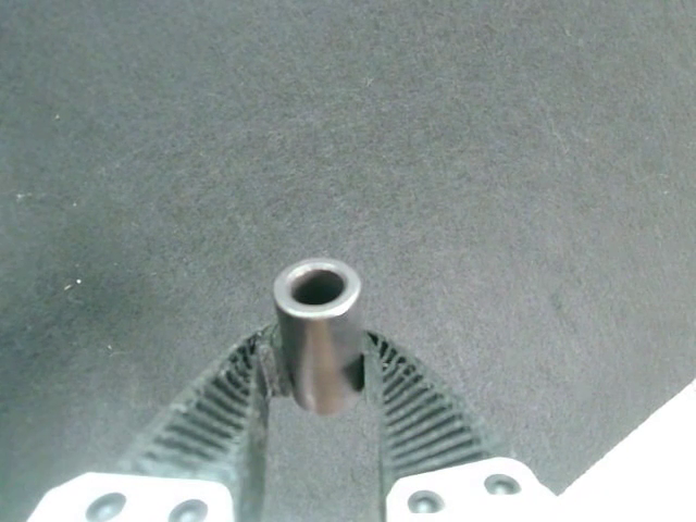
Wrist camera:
the spot at pixel [554, 38] z-depth (m): 0.260
farther from lens, the spot at pixel [283, 357] or the spot at pixel [489, 376]: spot at pixel [489, 376]
camera-to-spot at pixel [285, 321] distance (m): 0.105
nearer item, the spot at pixel [539, 310] vs the spot at pixel [232, 151]: spot at pixel [232, 151]
